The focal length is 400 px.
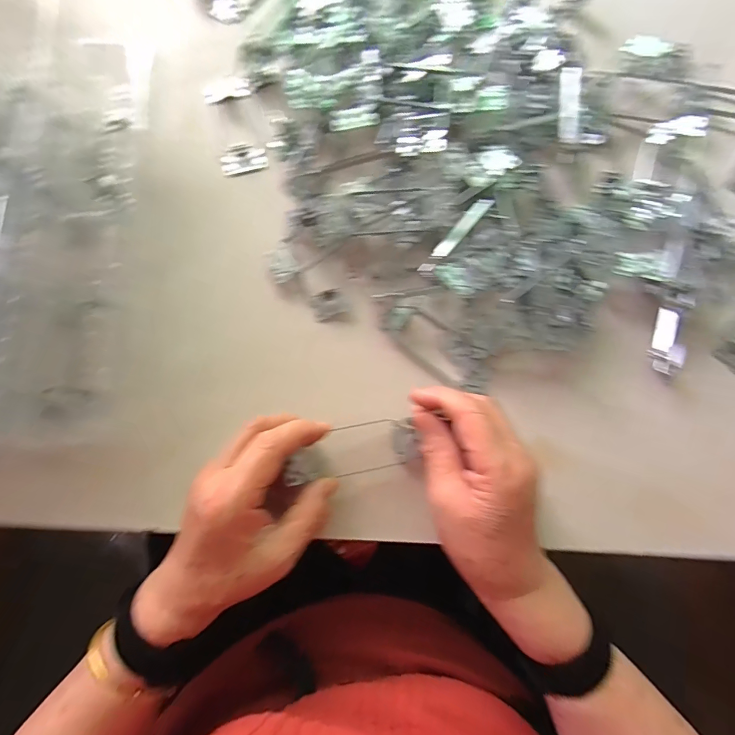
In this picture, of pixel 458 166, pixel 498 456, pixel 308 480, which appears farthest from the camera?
pixel 458 166

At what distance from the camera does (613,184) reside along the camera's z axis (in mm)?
346

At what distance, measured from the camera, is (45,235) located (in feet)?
0.96

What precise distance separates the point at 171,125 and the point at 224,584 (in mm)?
377

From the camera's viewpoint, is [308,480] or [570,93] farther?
[570,93]

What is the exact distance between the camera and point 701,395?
0.33m

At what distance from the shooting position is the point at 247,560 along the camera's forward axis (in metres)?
0.25

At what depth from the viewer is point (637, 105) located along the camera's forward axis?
1.223 ft

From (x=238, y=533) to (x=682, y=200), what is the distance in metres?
0.43

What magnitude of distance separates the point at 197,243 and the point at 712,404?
1.504 ft

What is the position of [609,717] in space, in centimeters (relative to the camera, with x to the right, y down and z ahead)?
(14.6, 21.1, 23.8)

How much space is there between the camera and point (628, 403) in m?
0.33

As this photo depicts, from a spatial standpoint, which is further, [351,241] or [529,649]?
[351,241]

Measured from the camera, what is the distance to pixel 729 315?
0.34 m

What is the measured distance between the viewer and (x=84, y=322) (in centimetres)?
30.4

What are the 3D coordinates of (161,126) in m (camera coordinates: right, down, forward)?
(-0.181, -0.212, 0.347)

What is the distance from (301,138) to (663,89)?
341mm

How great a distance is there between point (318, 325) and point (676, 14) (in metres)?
0.54

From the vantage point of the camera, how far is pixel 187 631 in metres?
0.26

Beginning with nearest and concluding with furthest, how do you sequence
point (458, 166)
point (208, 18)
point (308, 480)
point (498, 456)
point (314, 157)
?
point (498, 456), point (308, 480), point (458, 166), point (314, 157), point (208, 18)

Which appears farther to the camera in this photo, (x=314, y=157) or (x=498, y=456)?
(x=314, y=157)

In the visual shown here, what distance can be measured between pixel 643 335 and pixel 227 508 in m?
0.35

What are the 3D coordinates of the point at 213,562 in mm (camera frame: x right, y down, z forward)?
(-95, 120, 244)
